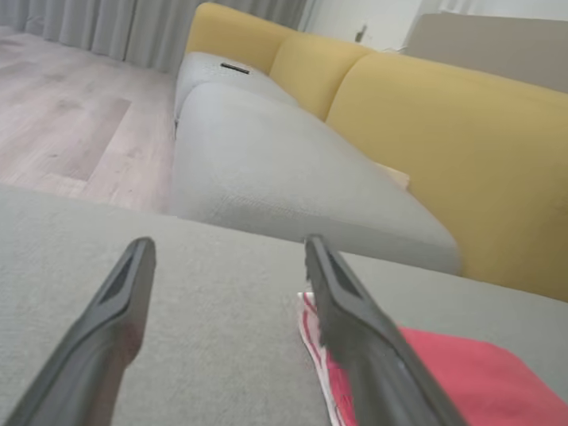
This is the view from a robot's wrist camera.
What's the range from the camera to the point seen at x=482, y=396?
Answer: The camera is 0.27 m from the point seen at x=482, y=396.
How much more distant than the spot at x=542, y=48 is the spot at x=55, y=129?
Answer: About 0.22 m further away.
How far apart, point to point, are the spot at x=477, y=250 and the point seen at x=482, y=396?
Answer: Approximately 0.65 m.
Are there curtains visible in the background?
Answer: Yes, curtains are visible in the background.
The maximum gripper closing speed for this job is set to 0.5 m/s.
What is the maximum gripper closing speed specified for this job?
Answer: The maximum gripper closing speed is 0.5 m/s.
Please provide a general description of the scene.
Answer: The view shows an indoor room with a sofa that has grey seats and yellow backrests, beside a pale wooden-looking floor and grey curtains. In the foreground, two dark gripper fingers extend over a grey surface. A red item with a white striped edge lies near the right-hand finger.
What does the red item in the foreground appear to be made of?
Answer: It appears to be fabric.
